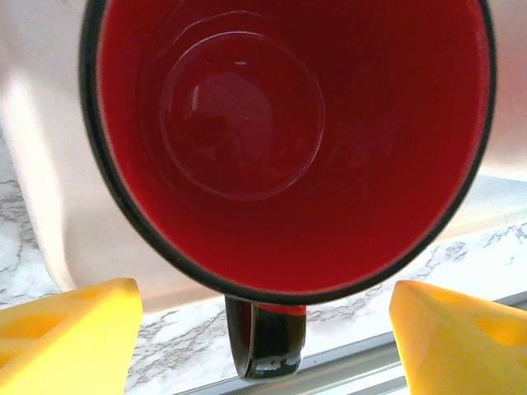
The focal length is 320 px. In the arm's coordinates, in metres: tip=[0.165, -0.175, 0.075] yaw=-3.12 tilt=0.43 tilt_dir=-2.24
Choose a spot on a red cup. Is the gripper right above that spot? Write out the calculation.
Red cup: at (280, 123)
Spot straight below the gripper: (265, 296)
Error right in the image ≈ 0.019 m
Error up in the image ≈ 0.051 m
Image right, in the arm's axes = (cos(yaw), sin(yaw)) = (cos(-3.12), sin(-3.12)) = (-1.000, -0.022)
Image up, in the arm's axes = (-sin(yaw), cos(yaw)) = (0.022, -1.000)
Move = error right × image right + error up × image up = 0.019 × (-1.000, -0.022) + 0.051 × (0.022, -1.000) = (-0.018, -0.051) m
Goal = tip + move = (0.165, -0.175) + (-0.018, -0.051) = (0.147, -0.226) m
Distance to move = √((-0.018)² + (-0.051)²) = 0.054 m
Lined up (within 0.02 m)? 0.054 ≥ 0.02, so no
